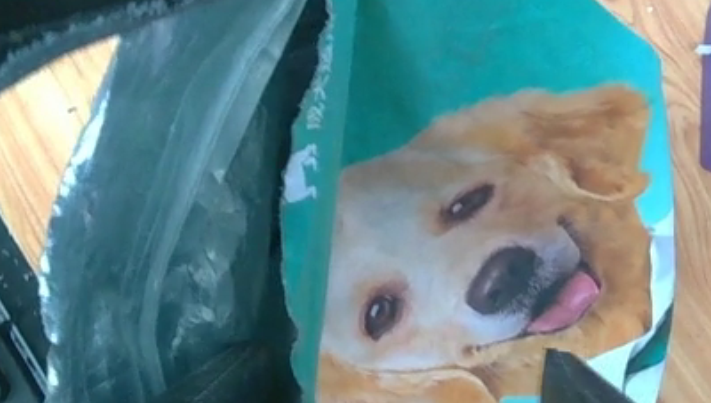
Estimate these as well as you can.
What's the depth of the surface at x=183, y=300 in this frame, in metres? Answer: That's 0.121 metres.
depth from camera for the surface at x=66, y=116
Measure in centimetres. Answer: The camera is 49.3 centimetres from the surface at x=66, y=116.
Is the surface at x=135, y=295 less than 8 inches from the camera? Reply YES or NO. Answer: YES.
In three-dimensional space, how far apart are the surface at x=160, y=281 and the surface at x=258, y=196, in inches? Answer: It's about 0.8 inches.
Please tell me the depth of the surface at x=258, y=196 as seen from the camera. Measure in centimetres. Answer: The surface at x=258, y=196 sits about 11.7 centimetres away.
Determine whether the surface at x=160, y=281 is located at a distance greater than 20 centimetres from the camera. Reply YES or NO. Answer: NO.
